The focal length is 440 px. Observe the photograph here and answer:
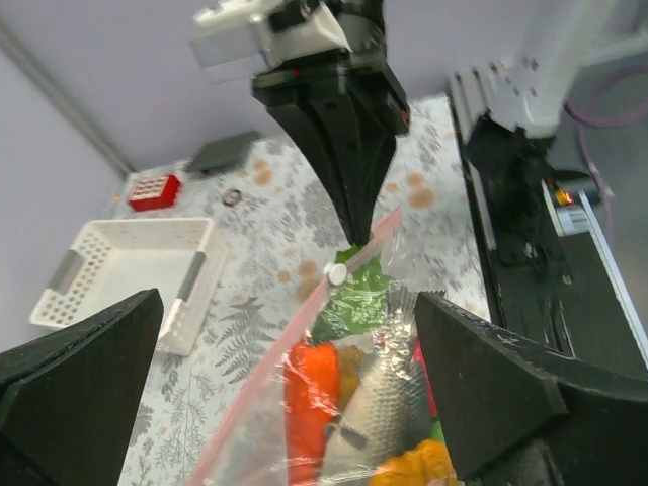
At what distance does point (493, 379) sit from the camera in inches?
3.78

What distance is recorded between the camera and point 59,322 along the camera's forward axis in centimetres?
70.1

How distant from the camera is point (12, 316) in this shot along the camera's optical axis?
0.684 metres

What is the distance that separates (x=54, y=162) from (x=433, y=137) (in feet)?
2.343

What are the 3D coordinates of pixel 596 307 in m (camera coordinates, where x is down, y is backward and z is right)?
(0.072, -0.507, 0.305)

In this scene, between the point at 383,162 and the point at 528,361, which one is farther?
the point at 383,162

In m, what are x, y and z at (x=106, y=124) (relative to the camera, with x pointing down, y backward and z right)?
(-0.256, -0.902, -0.468)

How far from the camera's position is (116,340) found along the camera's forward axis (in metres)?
0.109

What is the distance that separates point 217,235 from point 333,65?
49.2cm

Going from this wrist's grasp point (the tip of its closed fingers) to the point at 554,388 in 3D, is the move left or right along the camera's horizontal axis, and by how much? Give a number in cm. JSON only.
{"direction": "right", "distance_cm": 5.2}

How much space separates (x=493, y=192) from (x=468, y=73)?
33.0 cm

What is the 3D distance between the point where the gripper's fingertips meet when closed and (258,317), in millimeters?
508

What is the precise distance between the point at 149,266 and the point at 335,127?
619 mm

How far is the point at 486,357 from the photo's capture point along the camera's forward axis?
99mm

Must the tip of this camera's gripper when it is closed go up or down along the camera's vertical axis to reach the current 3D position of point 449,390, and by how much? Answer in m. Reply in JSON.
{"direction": "down", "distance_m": 0.020}

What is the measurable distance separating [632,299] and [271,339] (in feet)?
1.430

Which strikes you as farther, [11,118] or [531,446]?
[11,118]

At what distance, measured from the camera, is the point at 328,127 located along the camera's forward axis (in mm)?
258

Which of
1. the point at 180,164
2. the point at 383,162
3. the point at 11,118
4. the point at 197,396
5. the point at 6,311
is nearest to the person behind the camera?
the point at 383,162

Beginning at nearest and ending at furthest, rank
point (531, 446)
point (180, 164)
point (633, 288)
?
point (531, 446) → point (633, 288) → point (180, 164)

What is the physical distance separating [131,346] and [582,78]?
31.70 inches

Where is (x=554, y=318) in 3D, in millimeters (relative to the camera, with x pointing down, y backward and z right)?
(86, -514, 262)

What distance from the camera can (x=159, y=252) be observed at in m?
0.785

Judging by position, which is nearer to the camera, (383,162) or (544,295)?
(383,162)

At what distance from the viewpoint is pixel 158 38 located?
0.758m

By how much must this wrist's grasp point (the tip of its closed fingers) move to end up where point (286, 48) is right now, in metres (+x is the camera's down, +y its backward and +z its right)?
(-0.114, -0.061, -0.006)

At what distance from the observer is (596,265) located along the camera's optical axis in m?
0.533
